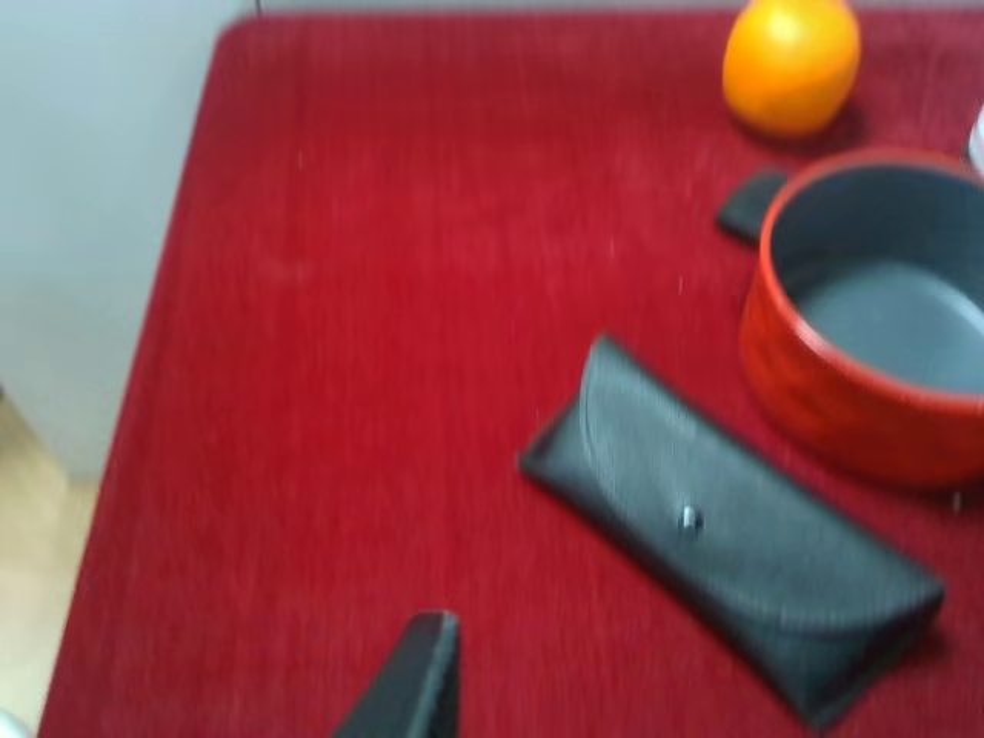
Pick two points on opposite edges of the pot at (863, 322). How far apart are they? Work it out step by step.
Physical size ≈ 14.6 cm
Edge pixels: (851, 152), (851, 468)
Size in the image = 468 − 152 = 316 px
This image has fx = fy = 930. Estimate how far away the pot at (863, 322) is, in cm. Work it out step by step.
Depth = focal length × physical size ÷ size in the image = 930 × 14.6 ÷ 316 = 43.0 cm
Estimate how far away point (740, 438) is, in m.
0.42
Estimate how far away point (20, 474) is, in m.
1.20
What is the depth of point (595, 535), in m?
0.39
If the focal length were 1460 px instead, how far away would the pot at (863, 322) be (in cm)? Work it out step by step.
Depth = focal length × physical size ÷ size in the image = 1460 × 14.6 ÷ 316 = 67.5 cm
